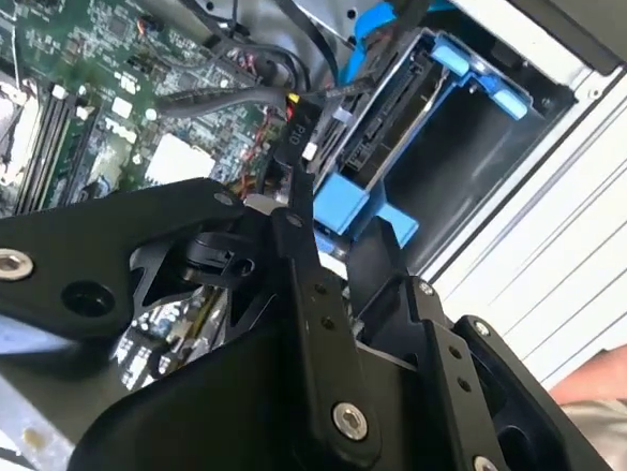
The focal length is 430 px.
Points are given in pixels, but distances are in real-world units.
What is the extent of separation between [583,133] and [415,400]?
33.3cm

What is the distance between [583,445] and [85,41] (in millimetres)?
370

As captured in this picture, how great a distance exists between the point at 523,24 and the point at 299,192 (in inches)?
4.19

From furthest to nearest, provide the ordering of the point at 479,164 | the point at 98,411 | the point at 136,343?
the point at 136,343 > the point at 479,164 > the point at 98,411

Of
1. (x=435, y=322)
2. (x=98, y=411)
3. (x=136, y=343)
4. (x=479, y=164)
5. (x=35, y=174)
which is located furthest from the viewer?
(x=136, y=343)

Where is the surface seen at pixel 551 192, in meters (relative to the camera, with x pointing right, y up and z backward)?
(0.203, 0.037, -0.355)

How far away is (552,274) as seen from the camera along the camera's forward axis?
0.39 m

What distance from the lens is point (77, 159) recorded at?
13.78 inches

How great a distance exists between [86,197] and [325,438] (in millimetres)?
368

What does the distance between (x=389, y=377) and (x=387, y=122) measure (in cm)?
13.5

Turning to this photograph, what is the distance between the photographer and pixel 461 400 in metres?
0.08

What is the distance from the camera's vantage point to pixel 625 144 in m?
0.33

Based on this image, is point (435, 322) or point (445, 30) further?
point (445, 30)

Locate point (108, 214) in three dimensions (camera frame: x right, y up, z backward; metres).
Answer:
(-0.041, 0.004, -0.086)

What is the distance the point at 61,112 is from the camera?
1.063ft

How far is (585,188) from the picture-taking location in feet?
1.15

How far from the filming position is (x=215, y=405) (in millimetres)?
67

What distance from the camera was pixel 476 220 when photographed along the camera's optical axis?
7.76 inches

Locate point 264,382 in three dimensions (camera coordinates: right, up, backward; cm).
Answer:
(-0.9, -2.6, -7.5)

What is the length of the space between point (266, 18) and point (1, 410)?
0.30 meters

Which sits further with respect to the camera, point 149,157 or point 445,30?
point 149,157

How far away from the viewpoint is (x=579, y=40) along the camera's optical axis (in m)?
0.15

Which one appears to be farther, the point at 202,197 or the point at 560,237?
the point at 560,237
